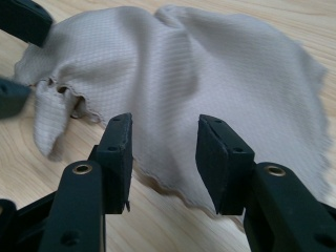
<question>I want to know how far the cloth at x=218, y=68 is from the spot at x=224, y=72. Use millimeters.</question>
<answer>Approx. 4 millimeters.</answer>
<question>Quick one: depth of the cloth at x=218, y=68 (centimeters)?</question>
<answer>Approx. 14.7 centimeters.</answer>
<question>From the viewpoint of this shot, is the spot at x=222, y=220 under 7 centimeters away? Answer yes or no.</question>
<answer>No.</answer>
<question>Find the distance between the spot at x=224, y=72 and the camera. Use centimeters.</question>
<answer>Approx. 14.5 centimeters.</answer>
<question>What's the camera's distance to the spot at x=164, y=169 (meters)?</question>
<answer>Approx. 0.112 meters.</answer>
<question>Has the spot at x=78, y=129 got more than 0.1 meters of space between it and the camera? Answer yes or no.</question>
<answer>Yes.</answer>
